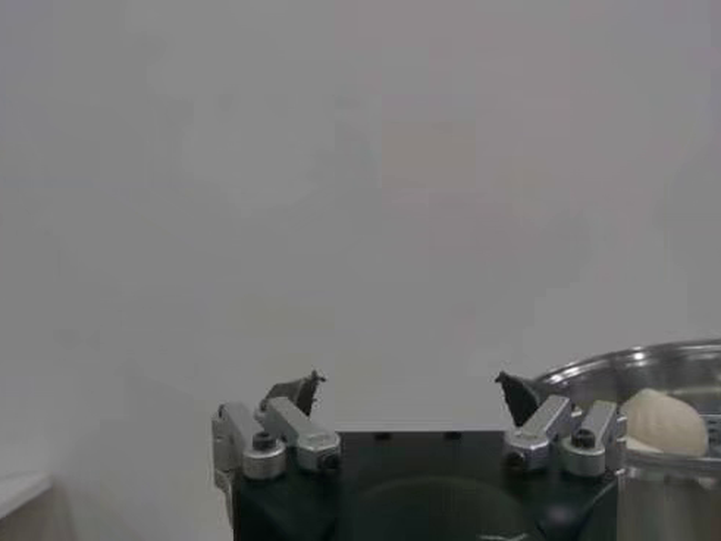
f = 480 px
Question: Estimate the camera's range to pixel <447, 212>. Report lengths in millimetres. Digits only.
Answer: 618

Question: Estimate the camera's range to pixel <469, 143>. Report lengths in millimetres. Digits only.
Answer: 608

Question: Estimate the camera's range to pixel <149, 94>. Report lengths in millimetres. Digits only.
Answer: 626

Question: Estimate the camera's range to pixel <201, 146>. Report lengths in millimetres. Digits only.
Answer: 629

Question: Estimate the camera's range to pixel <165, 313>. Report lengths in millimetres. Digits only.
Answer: 650

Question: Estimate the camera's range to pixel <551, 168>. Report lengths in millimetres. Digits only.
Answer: 604

